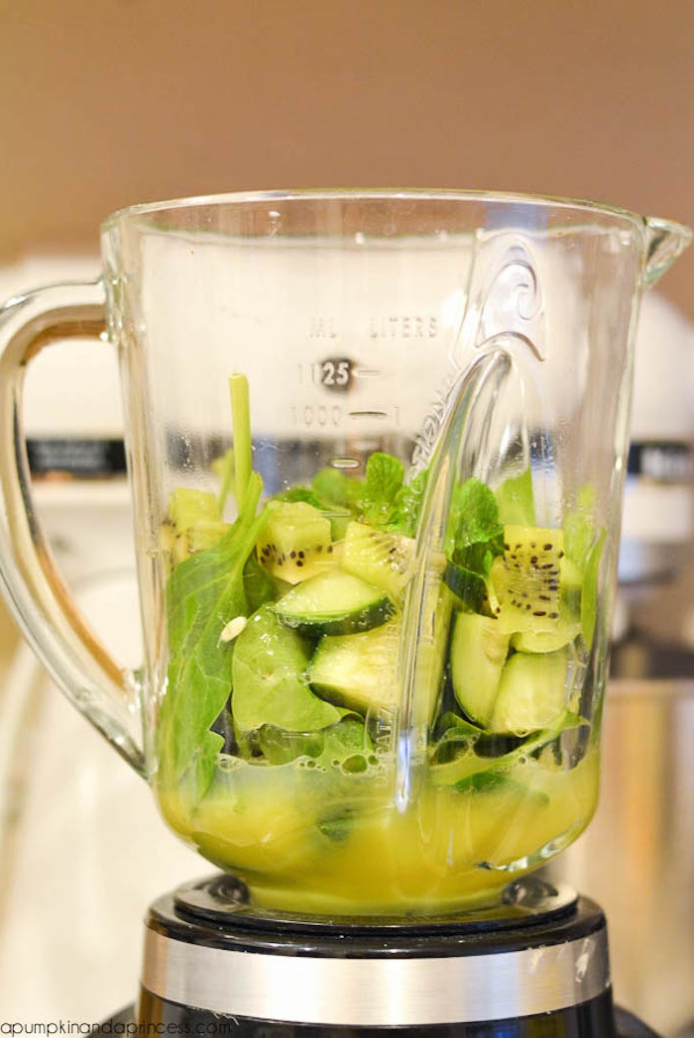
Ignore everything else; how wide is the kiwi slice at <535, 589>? approximately 2.1 centimetres
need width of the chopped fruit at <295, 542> approximately 2.3 centimetres
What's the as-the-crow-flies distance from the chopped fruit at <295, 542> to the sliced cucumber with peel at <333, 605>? approximately 2.2 centimetres
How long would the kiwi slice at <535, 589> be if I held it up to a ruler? approximately 3.5 centimetres
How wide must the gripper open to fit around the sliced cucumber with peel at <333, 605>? approximately 1.8 centimetres
